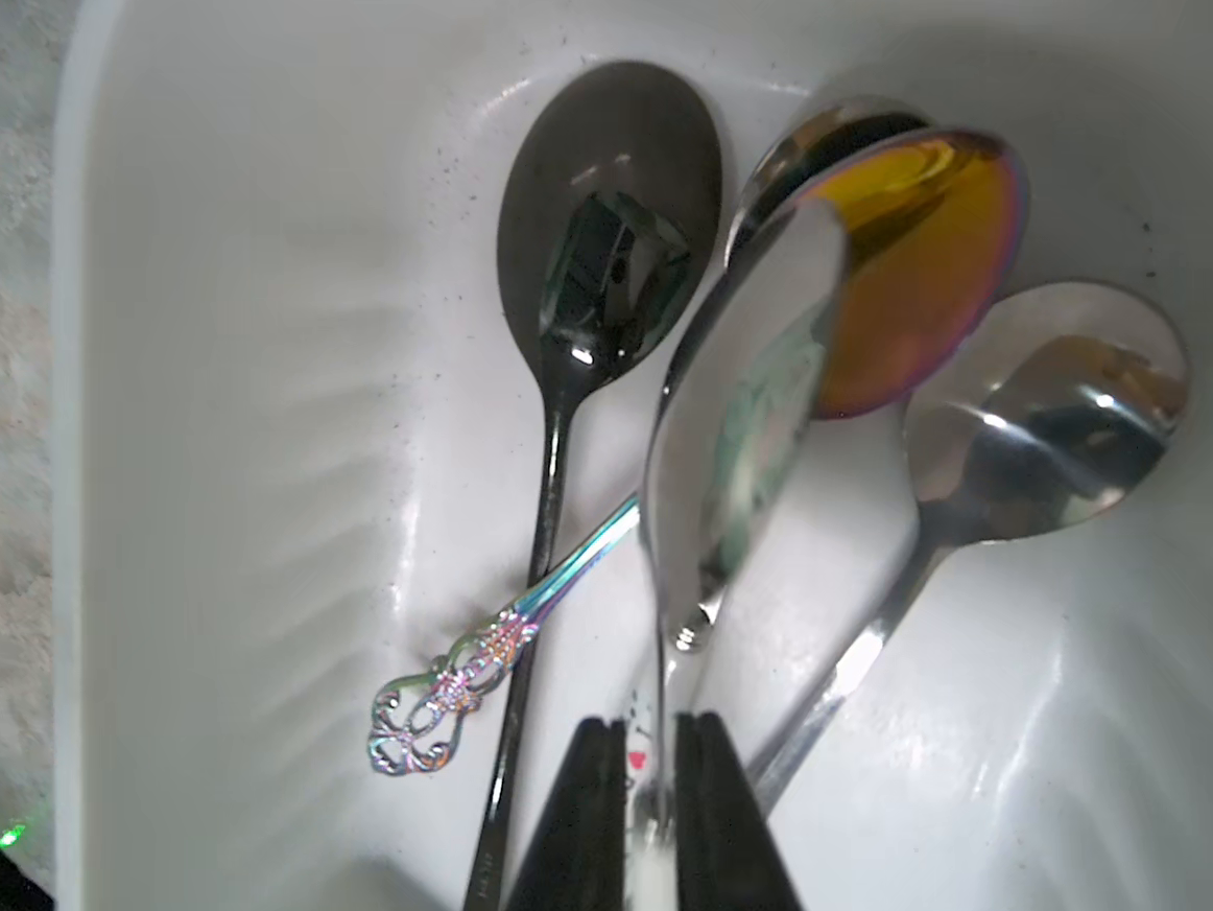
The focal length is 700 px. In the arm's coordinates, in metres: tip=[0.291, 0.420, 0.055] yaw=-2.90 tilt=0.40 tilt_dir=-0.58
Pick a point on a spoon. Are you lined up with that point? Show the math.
Spoon: pixel (1039, 426)
Spot straight below the gripper: (675, 651)
Gap right in the picture ≈ 0.053 m
Gap up in the picture ≈ 0.037 m
Picture right, in the arm's axes = (cos(yaw), sin(yaw)) = (cos(-2.90), sin(-2.90)) = (-0.971, -0.239)
Picture up, in the arm's axes = (-sin(yaw), cos(yaw)) = (0.239, -0.971)
Move = gap right * picture right + gap up * picture up = 0.053 * (-0.971, -0.239) + 0.037 * (0.239, -0.971) = (-0.043, -0.049) m
Goal = tip + move = (0.291, 0.420) + (-0.043, -0.049) = (0.248, 0.371) m
Distance to move = sqrt((-0.043)^2 + (-0.049)^2) = 0.065 m
Lined up (within 0.02 m)? 0.065 >= 0.02, so no
